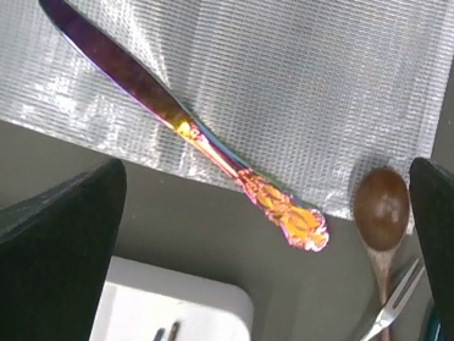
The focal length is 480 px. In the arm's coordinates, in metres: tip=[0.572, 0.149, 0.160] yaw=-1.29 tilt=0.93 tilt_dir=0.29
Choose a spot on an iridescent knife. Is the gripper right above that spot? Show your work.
Iridescent knife: at (304, 225)
Going straight down, the gripper lands at: (270, 152)
Offset right in the picture ≈ 0.020 m
Offset up in the picture ≈ -0.042 m
Picture right, in the arm's axes = (cos(yaw), sin(yaw)) = (cos(-1.29), sin(-1.29)) = (0.277, -0.961)
Picture up, in the arm's axes = (-sin(yaw), cos(yaw)) = (0.961, 0.277)
Move = offset right × picture right + offset up × picture up = 0.020 × (0.277, -0.961) + (-0.042) × (0.961, 0.277) = (-0.035, -0.031) m
New position = tip + move = (0.572, 0.149) + (-0.035, -0.031) = (0.537, 0.118) m
Distance to move = √((-0.035)² + (-0.031)²) = 0.047 m
Lined up (within 0.02 m)? 0.047 ≥ 0.02, so no
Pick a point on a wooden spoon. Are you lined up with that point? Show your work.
Wooden spoon: at (382, 201)
Going straight down, the gripper lands at: (270, 152)
Offset right in the picture ≈ 0.062 m
Offset up in the picture ≈ -0.025 m
Picture right, in the arm's axes = (cos(yaw), sin(yaw)) = (cos(-1.29), sin(-1.29)) = (0.277, -0.961)
Picture up, in the arm's axes = (-sin(yaw), cos(yaw)) = (0.961, 0.277)
Move = offset right × picture right + offset up × picture up = 0.062 × (0.277, -0.961) + (-0.025) × (0.961, 0.277) = (-0.007, -0.067) m
New position = tip + move = (0.572, 0.149) + (-0.007, -0.067) = (0.565, 0.082) m
Distance to move = √((-0.007)² + (-0.067)²) = 0.067 m
Lined up (within 0.02 m)? 0.067 ≥ 0.02, so no
